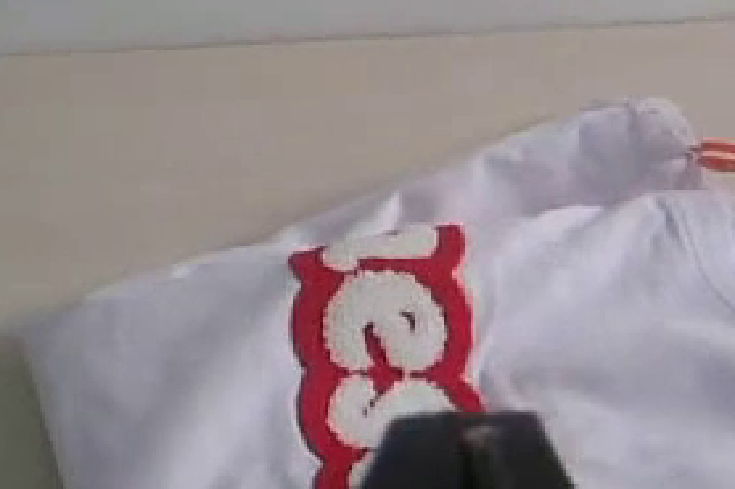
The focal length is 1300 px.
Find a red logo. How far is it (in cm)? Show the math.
Location: (384, 326)
Endpoints: (303, 380), (466, 363)
Size in pixels = sqrt((466 - 303)**2 + (380 - 363)**2) = 164 px
Physical size ~ 6.1 cm
Depth = focal length * physical size / size in pixels = 1300 * 6.1 / 164 = 48.4 cm
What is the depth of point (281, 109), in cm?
63.5
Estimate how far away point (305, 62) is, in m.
0.668
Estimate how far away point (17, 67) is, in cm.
65.1
